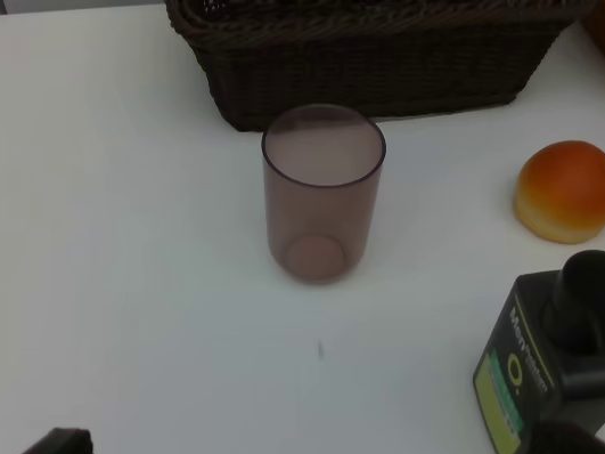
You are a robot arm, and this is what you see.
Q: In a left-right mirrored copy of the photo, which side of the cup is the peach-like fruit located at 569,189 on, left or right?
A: Left.
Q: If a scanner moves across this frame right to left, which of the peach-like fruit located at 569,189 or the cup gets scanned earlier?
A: The peach-like fruit.
